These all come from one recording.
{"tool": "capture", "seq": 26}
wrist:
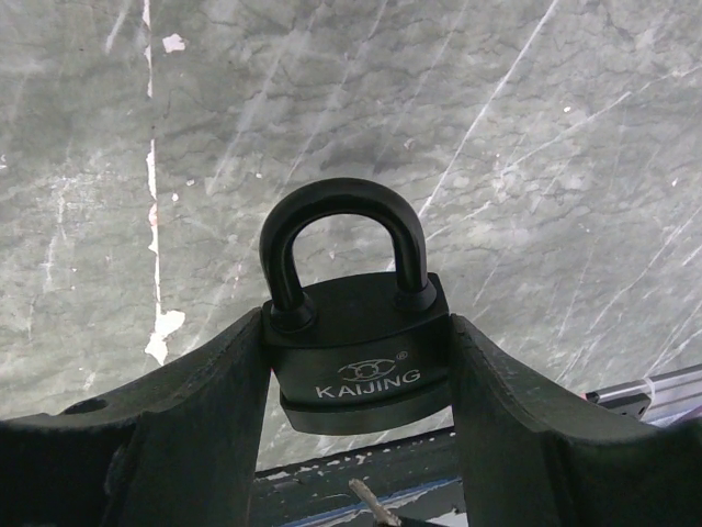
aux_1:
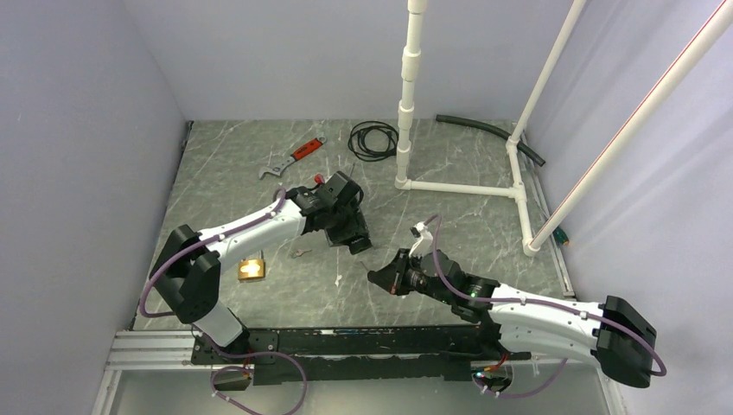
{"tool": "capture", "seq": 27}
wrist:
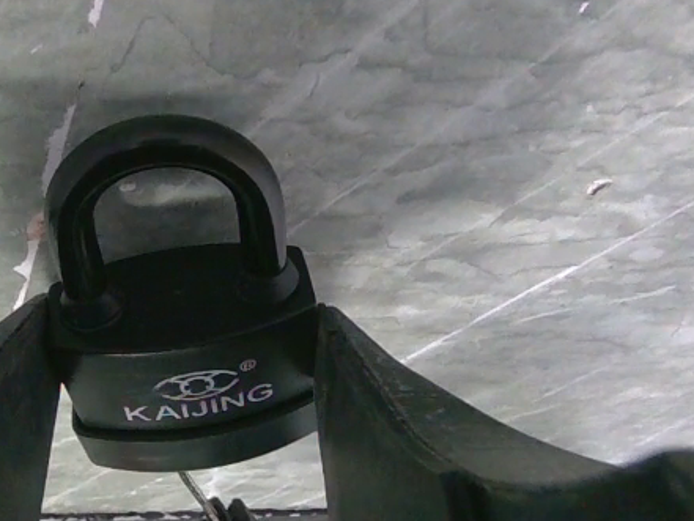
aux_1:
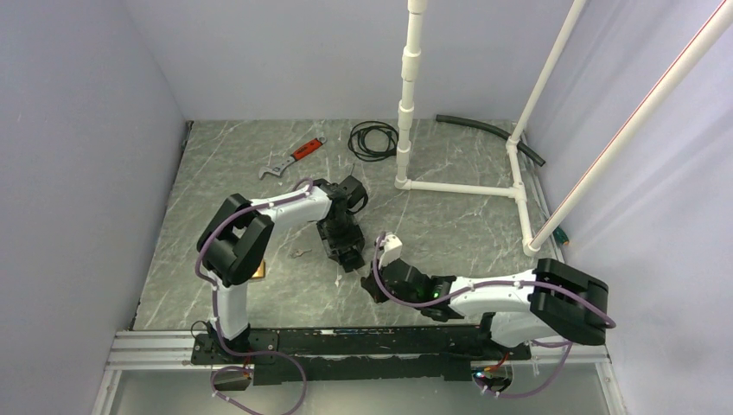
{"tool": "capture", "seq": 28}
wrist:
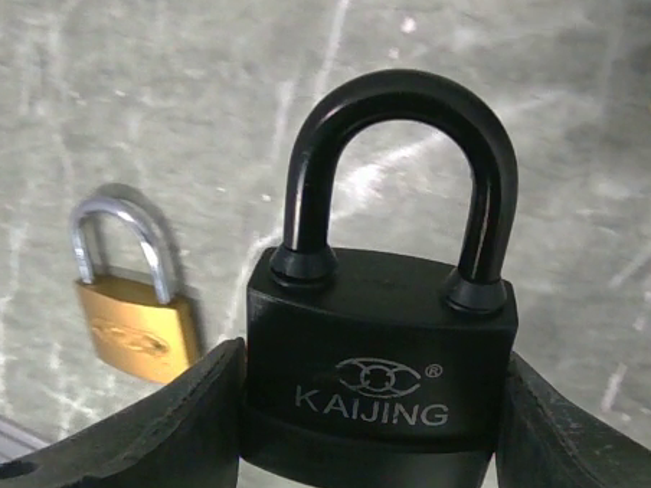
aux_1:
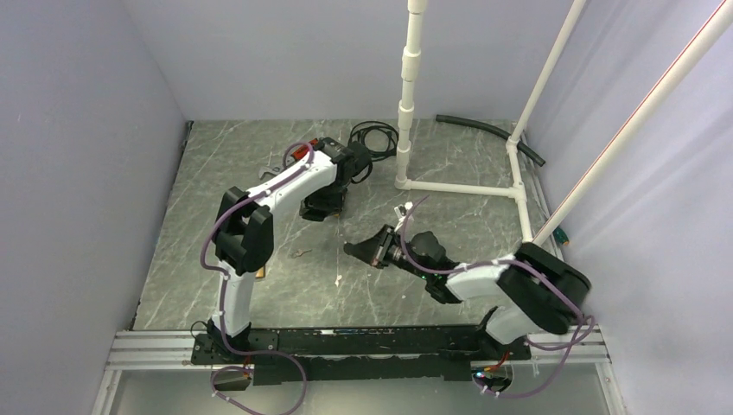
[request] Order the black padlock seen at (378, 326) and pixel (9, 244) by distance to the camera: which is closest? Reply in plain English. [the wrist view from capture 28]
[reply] The black padlock seen at (378, 326) is the nearer one.
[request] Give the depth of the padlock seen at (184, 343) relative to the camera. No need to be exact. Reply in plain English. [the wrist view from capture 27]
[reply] It's roughly 123 millimeters from the lens.
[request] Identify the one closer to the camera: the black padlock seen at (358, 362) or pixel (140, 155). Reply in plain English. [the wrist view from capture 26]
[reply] Looks like the black padlock seen at (358, 362).
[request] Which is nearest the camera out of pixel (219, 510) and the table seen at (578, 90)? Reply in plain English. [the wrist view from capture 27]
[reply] That's the table seen at (578, 90).
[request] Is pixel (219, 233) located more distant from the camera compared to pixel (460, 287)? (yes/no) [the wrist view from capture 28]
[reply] yes
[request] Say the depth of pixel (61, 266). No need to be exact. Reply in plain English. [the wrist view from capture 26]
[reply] It's 204 millimeters away.
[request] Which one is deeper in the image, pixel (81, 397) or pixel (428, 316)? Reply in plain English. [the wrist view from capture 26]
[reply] It would be pixel (81, 397).
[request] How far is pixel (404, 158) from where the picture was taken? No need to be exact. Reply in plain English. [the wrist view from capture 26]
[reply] Roughly 236 millimeters.
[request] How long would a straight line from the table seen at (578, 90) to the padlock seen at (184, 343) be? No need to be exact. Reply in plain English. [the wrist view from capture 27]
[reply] Roughly 87 millimeters in a straight line.
